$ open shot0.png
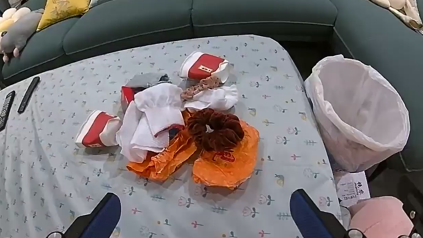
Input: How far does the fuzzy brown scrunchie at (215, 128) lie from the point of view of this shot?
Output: Approximately 0.328 m.
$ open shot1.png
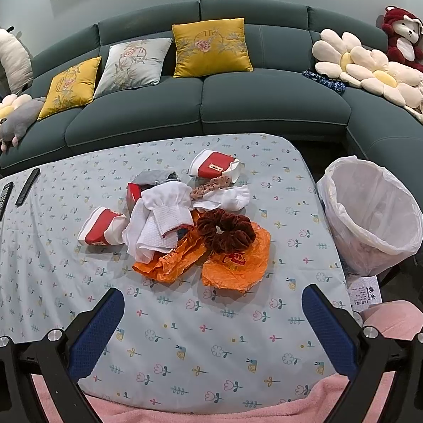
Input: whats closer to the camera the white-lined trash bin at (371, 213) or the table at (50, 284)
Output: It's the table.
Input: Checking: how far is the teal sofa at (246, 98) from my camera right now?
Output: The teal sofa at (246, 98) sits about 0.805 m away.
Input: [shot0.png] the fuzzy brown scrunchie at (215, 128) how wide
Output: Maybe 0.076 m.
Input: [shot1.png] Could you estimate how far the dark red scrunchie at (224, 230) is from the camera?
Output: 0.341 m, roughly.
